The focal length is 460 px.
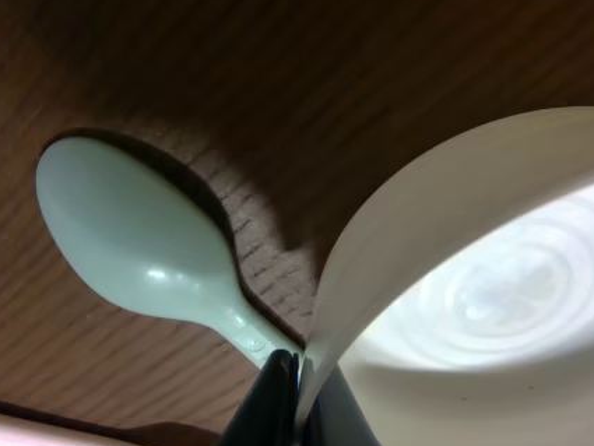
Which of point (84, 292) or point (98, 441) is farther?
point (98, 441)

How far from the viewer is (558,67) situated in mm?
88

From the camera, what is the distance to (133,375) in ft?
0.45

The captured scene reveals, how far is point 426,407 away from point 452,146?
0.265 feet

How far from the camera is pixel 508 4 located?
82 mm

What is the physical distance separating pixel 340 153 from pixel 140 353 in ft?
0.27

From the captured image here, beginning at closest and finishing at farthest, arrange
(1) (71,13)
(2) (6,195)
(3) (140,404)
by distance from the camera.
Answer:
(1) (71,13) < (2) (6,195) < (3) (140,404)

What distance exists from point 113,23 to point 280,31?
0.101 feet

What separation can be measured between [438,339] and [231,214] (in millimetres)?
67

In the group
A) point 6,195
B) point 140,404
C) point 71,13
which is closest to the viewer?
point 71,13

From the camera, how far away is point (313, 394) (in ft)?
0.25

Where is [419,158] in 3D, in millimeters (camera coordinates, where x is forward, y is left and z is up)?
(98, -27, 14)

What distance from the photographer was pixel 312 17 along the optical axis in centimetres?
8.3

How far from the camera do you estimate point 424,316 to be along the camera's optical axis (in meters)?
0.12

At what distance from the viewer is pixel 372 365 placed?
0.420 ft

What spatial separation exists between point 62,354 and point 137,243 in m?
0.06

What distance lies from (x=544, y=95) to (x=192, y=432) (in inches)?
5.59

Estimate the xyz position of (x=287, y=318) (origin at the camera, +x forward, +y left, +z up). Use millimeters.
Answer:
(123, 3, -26)

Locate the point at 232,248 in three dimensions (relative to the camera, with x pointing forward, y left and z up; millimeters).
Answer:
(110, 16, -6)

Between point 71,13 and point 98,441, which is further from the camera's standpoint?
point 98,441

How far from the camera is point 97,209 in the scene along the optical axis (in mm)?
96

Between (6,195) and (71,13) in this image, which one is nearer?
(71,13)

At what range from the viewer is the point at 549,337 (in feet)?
0.41
